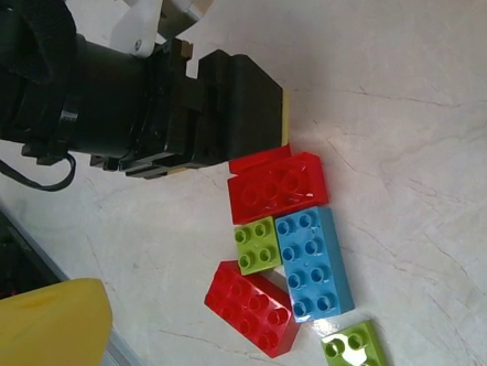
Input: What's the span of the red lego at (248,302) along its longest direction in centimetres?
Output: 6.7
Input: Width across the red lego at (248,302), please. Give it in centimetres.
Output: 3.5
